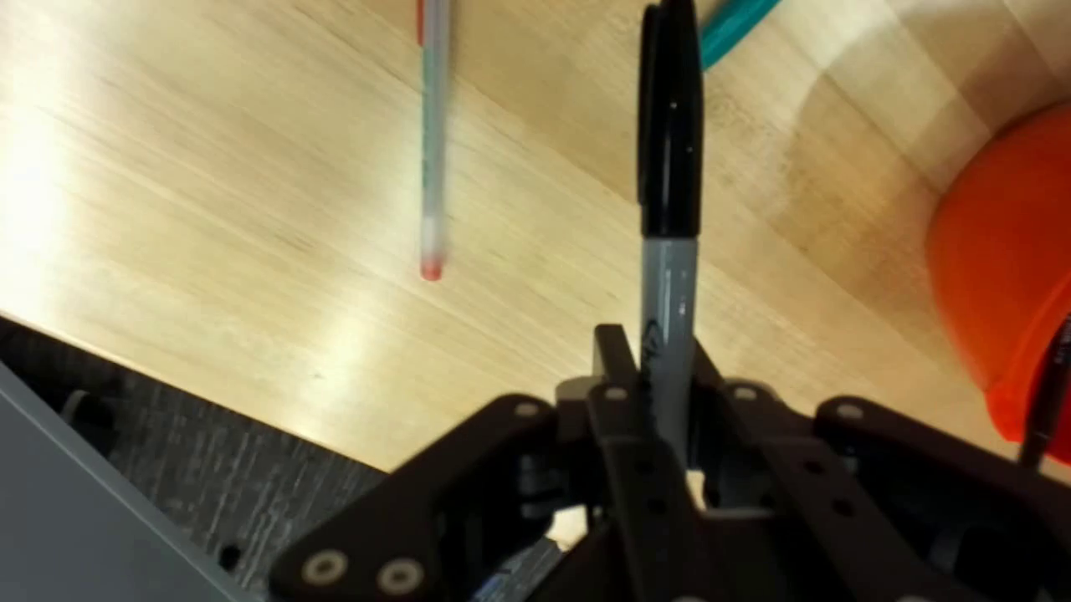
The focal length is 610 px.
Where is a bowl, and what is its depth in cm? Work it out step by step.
Location: (996, 242)
Edges: (998, 136), (998, 431)
Span in the image = 431 - 136 = 295 px
Physical span ≈ 11.0 cm
Depth = focal length * physical span / span in the image = 610 * 11.0 / 295 = 22.7 cm
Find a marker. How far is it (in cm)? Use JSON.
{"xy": [672, 142], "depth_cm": 13.1}
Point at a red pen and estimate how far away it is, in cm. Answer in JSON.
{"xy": [433, 158], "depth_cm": 22.0}
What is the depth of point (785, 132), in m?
0.230
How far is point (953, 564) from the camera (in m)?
0.102
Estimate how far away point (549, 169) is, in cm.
23.0
